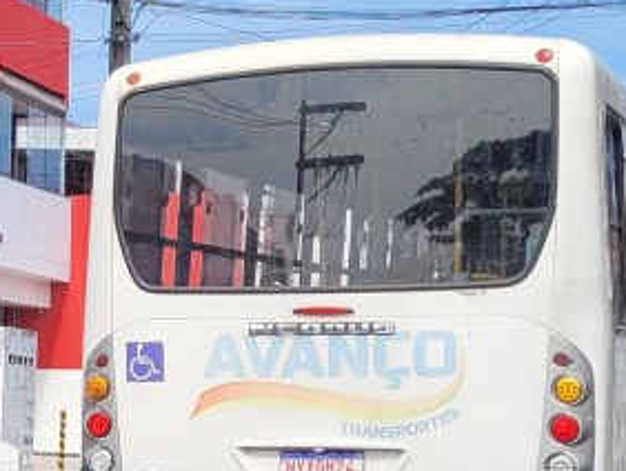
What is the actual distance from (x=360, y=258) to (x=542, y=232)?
967 millimetres

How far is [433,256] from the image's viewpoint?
30.6 ft

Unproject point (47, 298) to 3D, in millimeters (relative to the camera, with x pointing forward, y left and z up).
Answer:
(38282, 5586, -1334)

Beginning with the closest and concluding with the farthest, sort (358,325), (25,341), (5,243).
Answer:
(358,325) < (25,341) < (5,243)

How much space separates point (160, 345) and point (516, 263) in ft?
6.45

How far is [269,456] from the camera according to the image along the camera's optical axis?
9428 millimetres

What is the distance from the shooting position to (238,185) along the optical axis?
9811 mm

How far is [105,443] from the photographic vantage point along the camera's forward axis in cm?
978

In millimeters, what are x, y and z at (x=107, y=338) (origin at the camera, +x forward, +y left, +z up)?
(9859, 1115, -561)

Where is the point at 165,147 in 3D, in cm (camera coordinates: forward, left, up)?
(1004, 82, 48)

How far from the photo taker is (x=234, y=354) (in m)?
9.56

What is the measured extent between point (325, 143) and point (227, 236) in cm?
73

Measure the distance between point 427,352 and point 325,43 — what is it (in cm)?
182

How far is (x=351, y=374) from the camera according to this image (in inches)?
367

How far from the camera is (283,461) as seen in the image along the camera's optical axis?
9387 millimetres

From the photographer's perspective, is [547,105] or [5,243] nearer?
[547,105]

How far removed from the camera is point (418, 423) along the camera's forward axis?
30.2ft

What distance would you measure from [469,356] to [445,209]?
784 mm

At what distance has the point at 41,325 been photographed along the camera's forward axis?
38.7 meters

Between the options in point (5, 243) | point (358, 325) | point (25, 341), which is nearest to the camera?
point (358, 325)

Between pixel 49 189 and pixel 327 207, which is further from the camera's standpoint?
pixel 49 189

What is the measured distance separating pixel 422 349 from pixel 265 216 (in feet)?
3.81

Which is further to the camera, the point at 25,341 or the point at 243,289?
the point at 25,341
